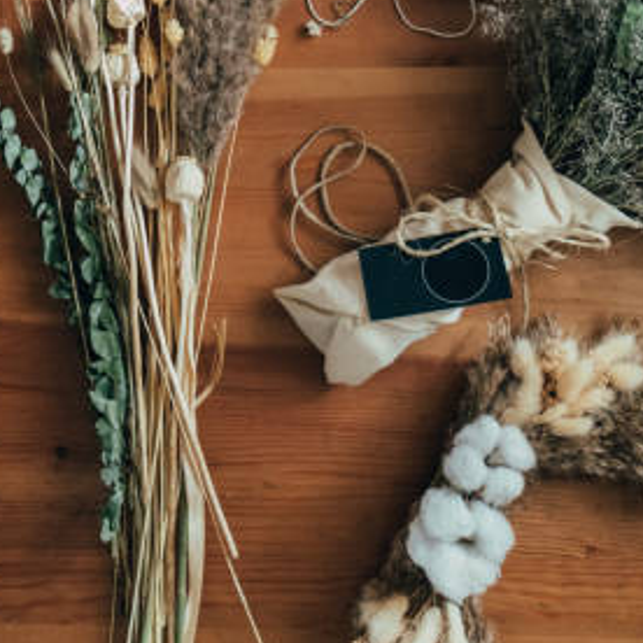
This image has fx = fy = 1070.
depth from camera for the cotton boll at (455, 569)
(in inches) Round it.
I'd estimate 23 inches.
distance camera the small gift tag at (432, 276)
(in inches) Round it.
25 inches from the camera.
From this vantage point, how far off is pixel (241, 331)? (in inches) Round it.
Depth: 26 inches.
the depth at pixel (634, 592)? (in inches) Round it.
Depth: 26 inches.
